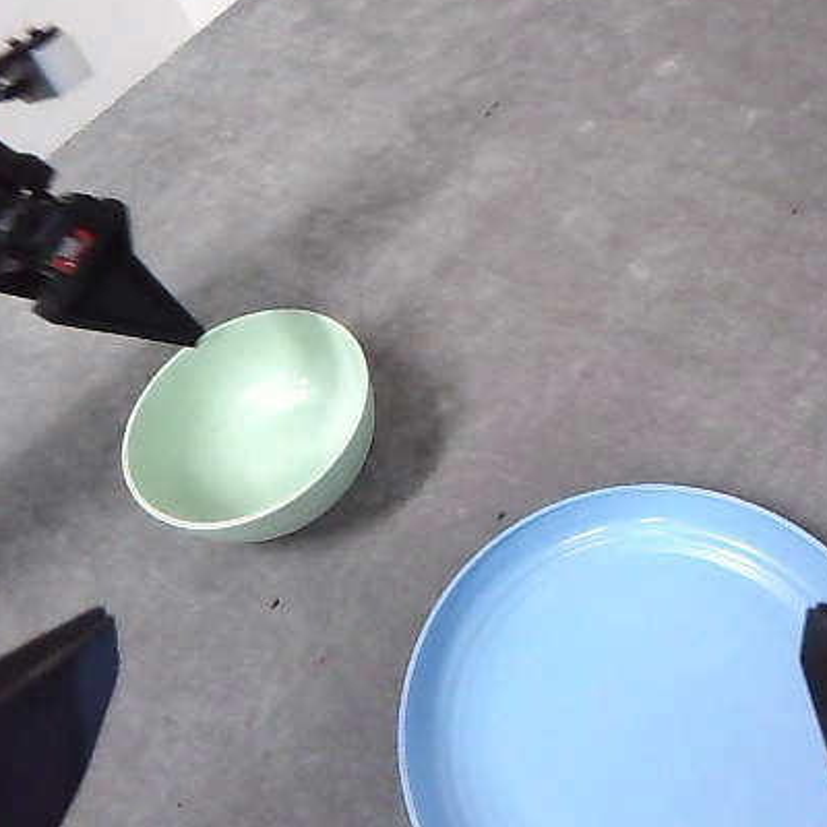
Query: Which way, up or down in the wrist camera picture, should the jaws move so they point straight at the blue plate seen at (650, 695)? Answer in a sentence.
Result: In my own camera frame, to point at the blue plate I have to go down.
Query: left shift needed to align gripper with the blue plate?
Result: No
Query: How far must the arm move sideways so the gripper is aligned with the green bowl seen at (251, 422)? Round it. Answer in a sentence.
Result: Relative to the jaws, the side-to-side position of the green bowl is 12 cm left.
Query: Determine the axial distance between the fingertips and the blue plate. Round it. Answer in a sentence.
Result: Measured along the approach axis, the fingertips are short of the blue plate by 21 cm.
Query: how much further does the gripper need to advance to be level with the green bowl
Round it. Answer in a sentence.
Result: The forward distance from the fingertips along the tool axis to the green bowl is 40 cm.
